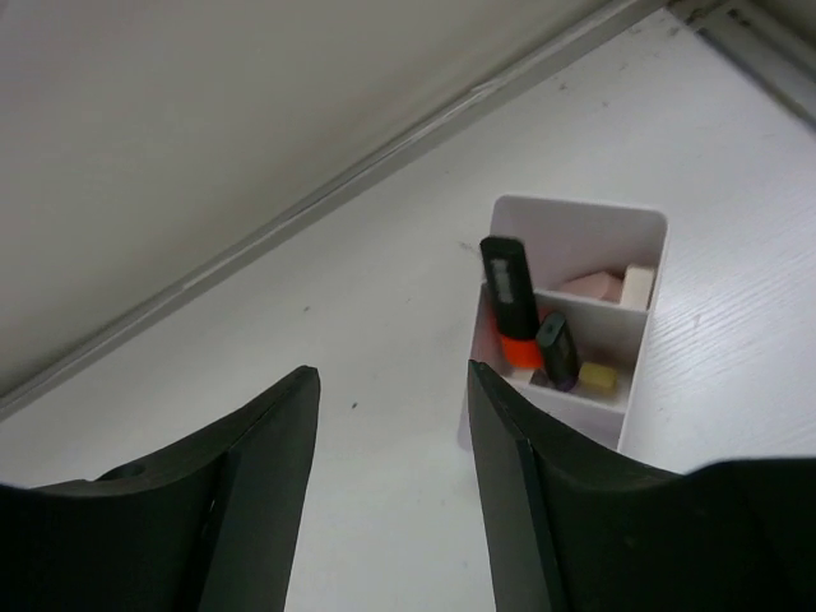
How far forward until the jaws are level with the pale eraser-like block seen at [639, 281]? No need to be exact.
approximately 11 cm
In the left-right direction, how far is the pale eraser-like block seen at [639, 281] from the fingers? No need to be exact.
right by 13 cm
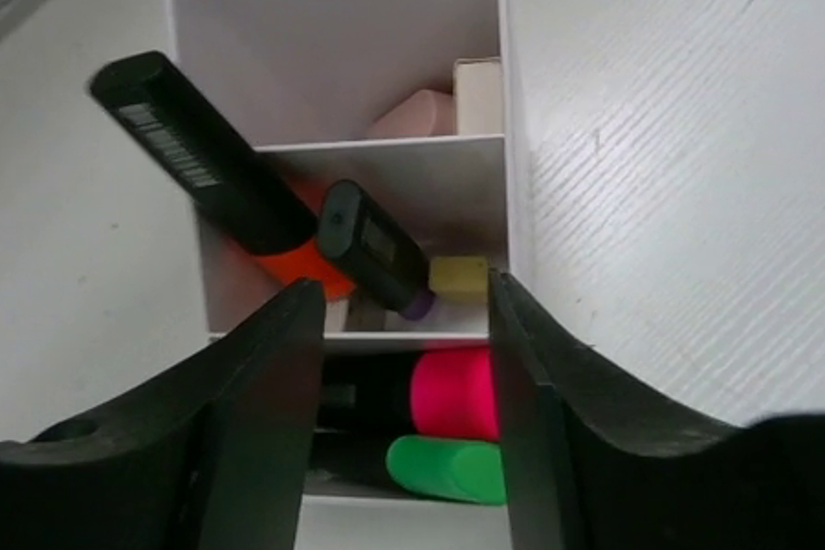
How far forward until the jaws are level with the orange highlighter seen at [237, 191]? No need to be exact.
approximately 5 cm
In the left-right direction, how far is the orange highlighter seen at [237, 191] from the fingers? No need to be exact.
left by 5 cm
